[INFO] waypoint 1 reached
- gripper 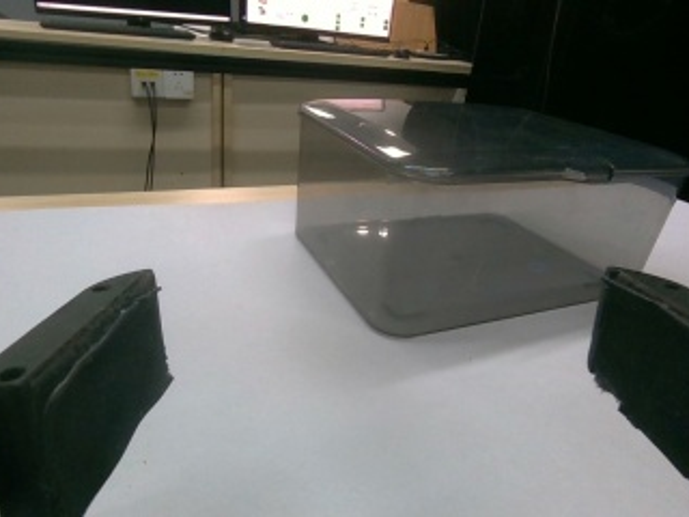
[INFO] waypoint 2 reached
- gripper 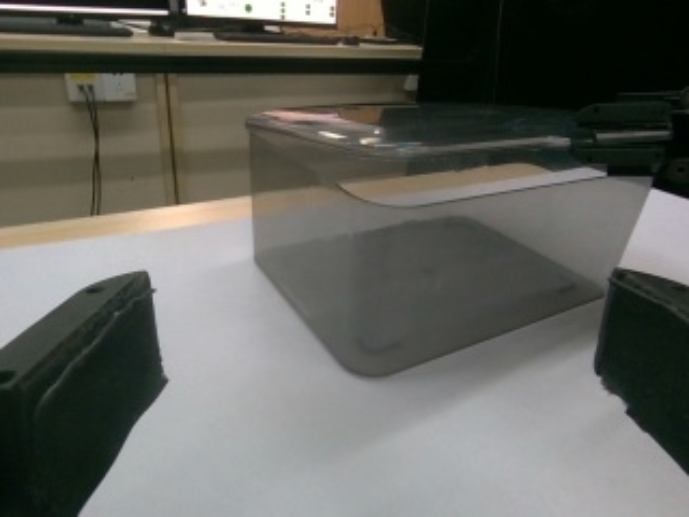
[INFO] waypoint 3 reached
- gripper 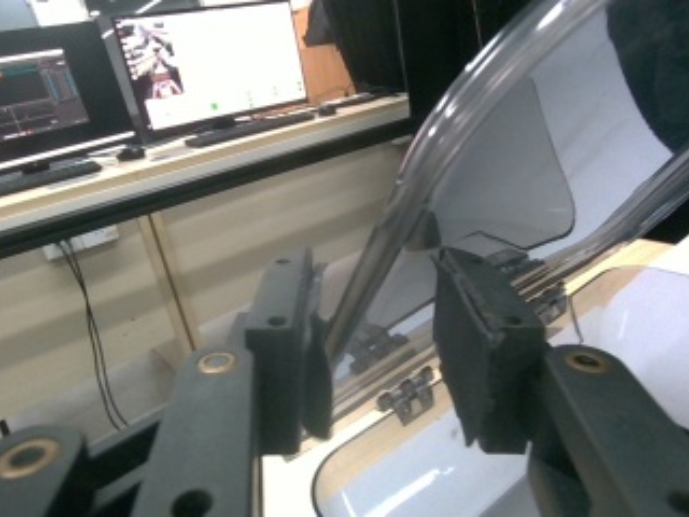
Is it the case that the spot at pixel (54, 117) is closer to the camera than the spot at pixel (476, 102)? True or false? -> False
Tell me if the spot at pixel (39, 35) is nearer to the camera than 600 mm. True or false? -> False
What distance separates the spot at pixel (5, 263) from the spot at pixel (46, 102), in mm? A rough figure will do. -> 536 mm
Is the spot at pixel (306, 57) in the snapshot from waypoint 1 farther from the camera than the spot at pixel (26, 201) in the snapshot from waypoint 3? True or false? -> True
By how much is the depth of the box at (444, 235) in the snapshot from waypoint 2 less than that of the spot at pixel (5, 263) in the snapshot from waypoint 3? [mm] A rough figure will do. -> 813 mm
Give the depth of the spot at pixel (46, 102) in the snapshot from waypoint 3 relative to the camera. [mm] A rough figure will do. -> 1301 mm
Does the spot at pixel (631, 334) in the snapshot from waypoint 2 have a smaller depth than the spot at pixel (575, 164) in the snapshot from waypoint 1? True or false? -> True
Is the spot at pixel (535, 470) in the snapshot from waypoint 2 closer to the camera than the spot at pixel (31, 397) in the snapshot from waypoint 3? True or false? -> True
